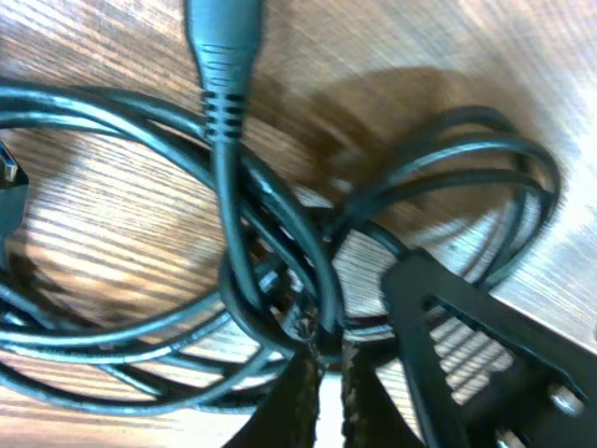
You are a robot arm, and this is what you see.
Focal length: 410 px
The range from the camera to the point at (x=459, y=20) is 114 mm.
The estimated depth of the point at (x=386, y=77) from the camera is 121 mm.
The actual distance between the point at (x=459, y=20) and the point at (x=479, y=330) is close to 94 mm.
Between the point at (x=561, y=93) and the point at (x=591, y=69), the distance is 13 mm.
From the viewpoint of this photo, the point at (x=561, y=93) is 139 mm away.
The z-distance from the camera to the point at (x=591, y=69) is 135 mm.
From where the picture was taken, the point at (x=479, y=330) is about 122 mm away.
